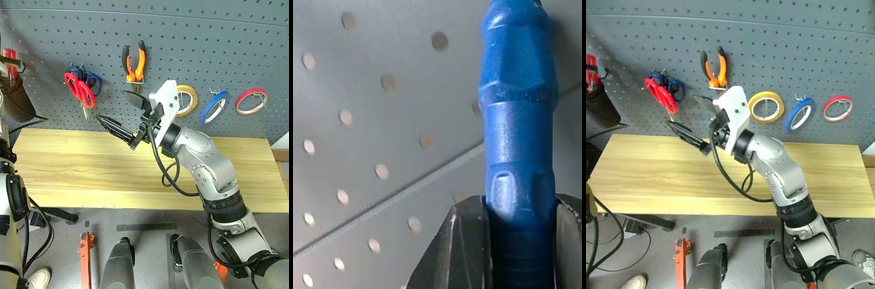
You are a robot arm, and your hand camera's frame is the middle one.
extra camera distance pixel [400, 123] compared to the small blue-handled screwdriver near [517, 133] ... 2.1 in
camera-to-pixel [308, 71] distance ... 6.2 in
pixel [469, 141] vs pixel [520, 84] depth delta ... 1.6 in
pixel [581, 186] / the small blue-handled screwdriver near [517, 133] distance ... 1.7 in
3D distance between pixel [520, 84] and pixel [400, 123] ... 2.4 in
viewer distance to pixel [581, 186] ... 4.8 in
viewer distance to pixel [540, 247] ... 3.3 in
